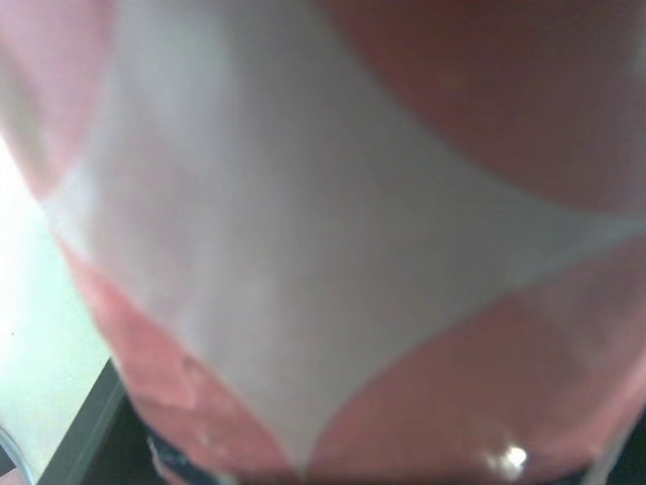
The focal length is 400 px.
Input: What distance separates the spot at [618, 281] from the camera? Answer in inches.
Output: Depth: 4.4 in.
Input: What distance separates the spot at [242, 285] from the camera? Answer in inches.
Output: Depth: 4.0 in.
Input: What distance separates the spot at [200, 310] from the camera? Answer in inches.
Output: Depth: 4.1 in.
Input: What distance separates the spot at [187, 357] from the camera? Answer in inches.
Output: Depth: 4.1 in.
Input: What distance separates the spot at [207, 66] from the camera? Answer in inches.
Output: Depth: 3.8 in.
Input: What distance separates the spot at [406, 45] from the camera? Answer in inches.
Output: Depth: 3.7 in.
